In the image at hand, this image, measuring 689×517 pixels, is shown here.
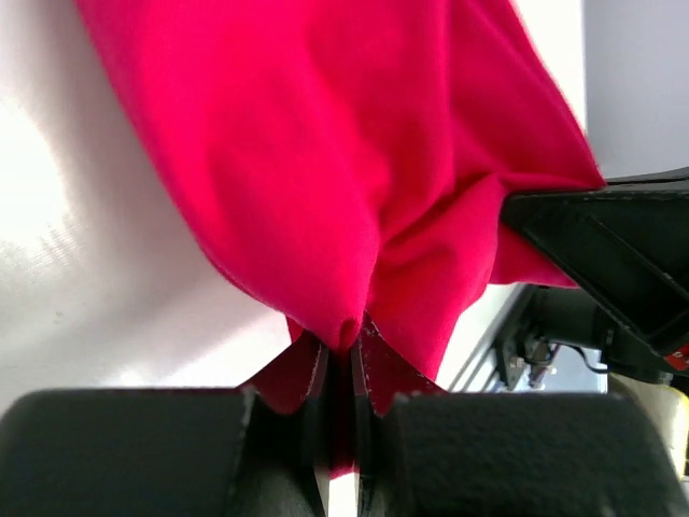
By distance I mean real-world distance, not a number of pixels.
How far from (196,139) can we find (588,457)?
132 millimetres

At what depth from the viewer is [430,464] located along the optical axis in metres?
0.031

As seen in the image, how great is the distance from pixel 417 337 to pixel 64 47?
15.0cm

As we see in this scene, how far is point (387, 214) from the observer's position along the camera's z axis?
6.75 inches

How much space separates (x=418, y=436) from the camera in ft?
0.107

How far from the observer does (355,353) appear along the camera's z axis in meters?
0.100

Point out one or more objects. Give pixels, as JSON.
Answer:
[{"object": "cloth", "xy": [355, 183]}]

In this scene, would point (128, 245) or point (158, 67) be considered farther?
point (128, 245)

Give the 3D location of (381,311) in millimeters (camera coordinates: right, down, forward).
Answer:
(19, 16, 159)

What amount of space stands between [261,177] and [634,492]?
0.123 meters

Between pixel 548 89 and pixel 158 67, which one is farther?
pixel 548 89

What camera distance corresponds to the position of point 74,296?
0.144m

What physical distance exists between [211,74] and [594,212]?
0.155m

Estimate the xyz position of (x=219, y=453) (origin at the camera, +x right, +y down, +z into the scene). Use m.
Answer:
(-0.008, 0.014, 0.032)

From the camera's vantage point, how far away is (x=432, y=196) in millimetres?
174

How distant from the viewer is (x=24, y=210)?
0.434 feet

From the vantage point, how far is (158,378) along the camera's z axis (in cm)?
16.7

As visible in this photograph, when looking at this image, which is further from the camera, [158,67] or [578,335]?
[578,335]
